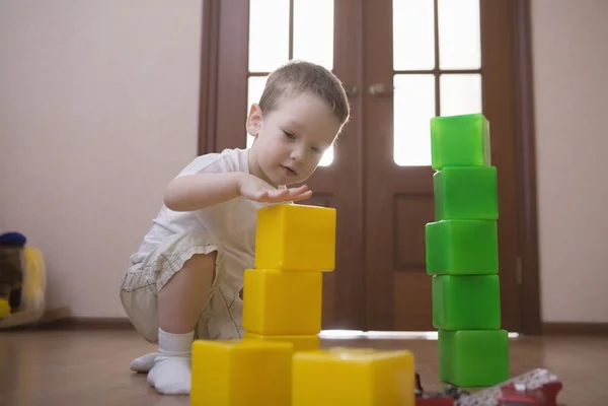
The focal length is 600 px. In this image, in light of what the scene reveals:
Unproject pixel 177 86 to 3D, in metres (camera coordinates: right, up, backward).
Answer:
(-0.60, 0.55, -2.83)

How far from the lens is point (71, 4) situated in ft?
9.45

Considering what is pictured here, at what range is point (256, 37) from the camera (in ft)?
9.44

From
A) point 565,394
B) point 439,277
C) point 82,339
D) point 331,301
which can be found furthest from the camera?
point 331,301

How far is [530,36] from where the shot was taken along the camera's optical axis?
2.76 meters

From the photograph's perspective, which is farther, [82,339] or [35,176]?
[35,176]

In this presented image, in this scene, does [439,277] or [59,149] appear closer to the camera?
[439,277]

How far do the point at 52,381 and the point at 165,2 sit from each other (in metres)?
2.13

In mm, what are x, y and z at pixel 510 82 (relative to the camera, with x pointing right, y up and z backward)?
(957, 557, -2771)

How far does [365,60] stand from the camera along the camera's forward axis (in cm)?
280

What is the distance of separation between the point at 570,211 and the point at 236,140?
154 cm

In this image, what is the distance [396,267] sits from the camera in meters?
2.67

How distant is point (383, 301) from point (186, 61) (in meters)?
1.45

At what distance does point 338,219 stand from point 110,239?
1.05 meters

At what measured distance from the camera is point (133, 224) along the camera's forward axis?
9.04ft

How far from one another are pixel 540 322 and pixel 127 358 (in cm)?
180

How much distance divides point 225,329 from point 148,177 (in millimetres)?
1643

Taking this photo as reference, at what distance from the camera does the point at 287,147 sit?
1.14 m

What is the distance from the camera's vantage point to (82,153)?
9.25ft

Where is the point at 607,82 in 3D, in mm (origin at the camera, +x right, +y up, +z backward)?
(1394, 551, -2742)

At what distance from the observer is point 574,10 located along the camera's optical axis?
2.78 meters

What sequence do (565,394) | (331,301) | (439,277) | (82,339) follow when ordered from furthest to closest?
(331,301) > (82,339) > (439,277) > (565,394)

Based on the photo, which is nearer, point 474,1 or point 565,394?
point 565,394
